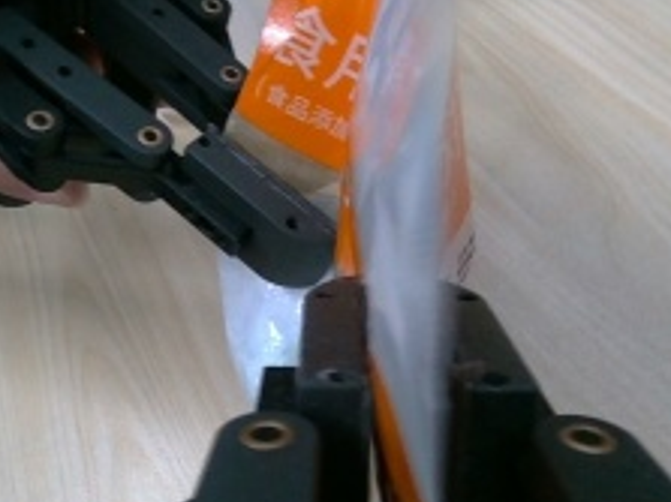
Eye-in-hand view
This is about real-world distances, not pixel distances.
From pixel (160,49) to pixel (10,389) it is 5.9 inches.
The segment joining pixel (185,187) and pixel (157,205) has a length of 5.3 inches.
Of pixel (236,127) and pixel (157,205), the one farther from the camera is pixel (157,205).
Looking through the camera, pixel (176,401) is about 8.7 inches away.
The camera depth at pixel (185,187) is 6.1 inches.
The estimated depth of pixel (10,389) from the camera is 9.6 inches.
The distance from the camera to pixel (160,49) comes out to 6.6 inches.
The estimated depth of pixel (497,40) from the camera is 11.3 inches.
